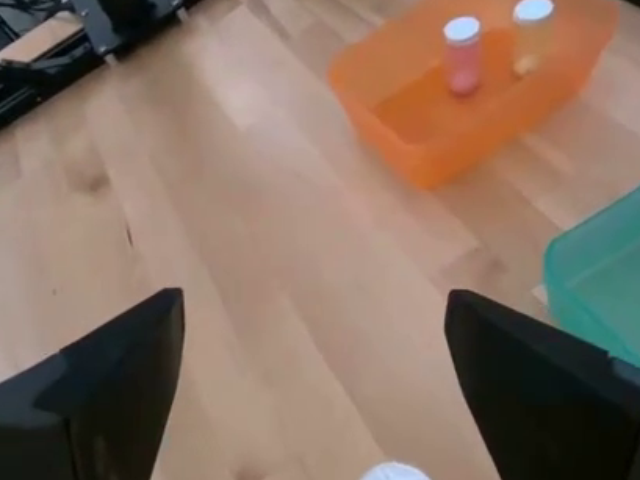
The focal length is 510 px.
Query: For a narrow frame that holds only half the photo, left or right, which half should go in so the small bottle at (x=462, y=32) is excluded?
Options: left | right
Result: left
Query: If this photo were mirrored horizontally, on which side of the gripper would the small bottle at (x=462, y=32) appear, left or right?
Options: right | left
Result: left
